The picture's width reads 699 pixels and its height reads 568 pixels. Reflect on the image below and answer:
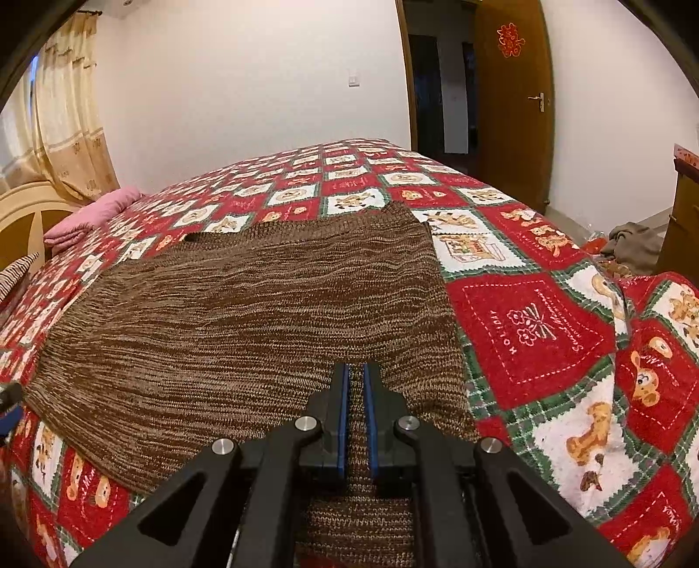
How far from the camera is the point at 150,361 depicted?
137 millimetres

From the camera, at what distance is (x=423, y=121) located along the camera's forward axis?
277.9 centimetres

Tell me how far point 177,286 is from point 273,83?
6.366ft

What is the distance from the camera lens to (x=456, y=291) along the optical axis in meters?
0.16

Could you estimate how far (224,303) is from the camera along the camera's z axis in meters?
0.17

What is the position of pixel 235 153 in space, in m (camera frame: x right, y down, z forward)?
(-0.831, -1.084, 1.603)

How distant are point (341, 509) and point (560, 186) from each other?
2.14 m

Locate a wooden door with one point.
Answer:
(511,96)

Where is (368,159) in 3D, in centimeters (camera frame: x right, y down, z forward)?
(3.9, -31.9, 53.8)

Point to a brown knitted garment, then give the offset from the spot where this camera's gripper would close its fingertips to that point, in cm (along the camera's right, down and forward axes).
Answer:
[245, 315], offset (-6.8, -3.0, 3.2)

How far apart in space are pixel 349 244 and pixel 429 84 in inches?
145.59

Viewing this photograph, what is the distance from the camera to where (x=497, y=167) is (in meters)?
1.92

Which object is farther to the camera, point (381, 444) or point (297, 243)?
point (297, 243)

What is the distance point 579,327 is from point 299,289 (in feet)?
0.59

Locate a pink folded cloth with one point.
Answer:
[92,214]

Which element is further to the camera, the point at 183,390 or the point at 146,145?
the point at 146,145

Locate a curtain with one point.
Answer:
(66, 109)

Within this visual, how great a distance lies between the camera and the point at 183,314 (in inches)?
6.76

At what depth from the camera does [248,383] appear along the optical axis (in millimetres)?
122

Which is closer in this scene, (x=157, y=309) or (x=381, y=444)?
(x=381, y=444)

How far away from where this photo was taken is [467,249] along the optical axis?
0.20m
